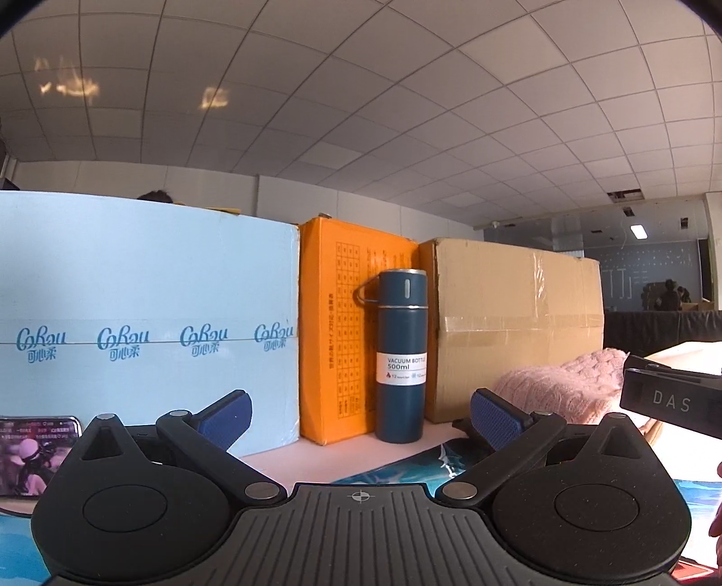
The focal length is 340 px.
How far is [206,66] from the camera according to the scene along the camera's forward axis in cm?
179.6

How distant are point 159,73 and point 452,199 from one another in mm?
4246

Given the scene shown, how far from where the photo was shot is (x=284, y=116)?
105.35 inches

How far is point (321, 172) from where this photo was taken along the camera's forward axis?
3.997 metres

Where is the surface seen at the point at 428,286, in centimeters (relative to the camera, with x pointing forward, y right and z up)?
(50.8, 10.1, 3.6)

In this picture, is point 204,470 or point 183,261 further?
point 183,261

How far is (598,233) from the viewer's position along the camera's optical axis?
16.561ft

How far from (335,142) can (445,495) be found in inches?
143.99

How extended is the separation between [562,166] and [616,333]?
2.821 metres

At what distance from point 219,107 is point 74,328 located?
2981 millimetres

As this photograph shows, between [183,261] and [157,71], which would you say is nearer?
[183,261]

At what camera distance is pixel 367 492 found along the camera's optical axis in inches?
2.39

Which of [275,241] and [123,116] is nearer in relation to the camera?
[275,241]

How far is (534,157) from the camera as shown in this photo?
317.0 cm

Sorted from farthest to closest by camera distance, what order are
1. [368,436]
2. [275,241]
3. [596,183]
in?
[596,183], [368,436], [275,241]

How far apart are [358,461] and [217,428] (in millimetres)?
290

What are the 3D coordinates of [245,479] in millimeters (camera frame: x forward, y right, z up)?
(64, -26, -37)

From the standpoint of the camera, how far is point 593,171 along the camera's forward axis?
318.7 cm

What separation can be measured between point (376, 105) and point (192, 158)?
223.9 centimetres

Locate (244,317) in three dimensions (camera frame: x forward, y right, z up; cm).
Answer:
(35.9, -13.2, -0.8)

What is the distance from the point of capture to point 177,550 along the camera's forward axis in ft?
0.129

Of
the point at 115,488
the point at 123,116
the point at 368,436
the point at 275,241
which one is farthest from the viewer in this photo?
the point at 123,116

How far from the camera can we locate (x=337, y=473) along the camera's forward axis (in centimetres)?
32.9
